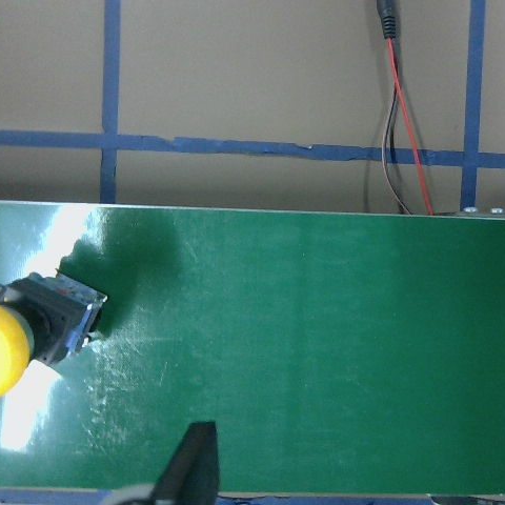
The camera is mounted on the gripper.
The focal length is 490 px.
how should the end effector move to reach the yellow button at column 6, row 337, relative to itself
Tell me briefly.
Move the gripper 139 mm left, 20 mm up and 36 mm forward.
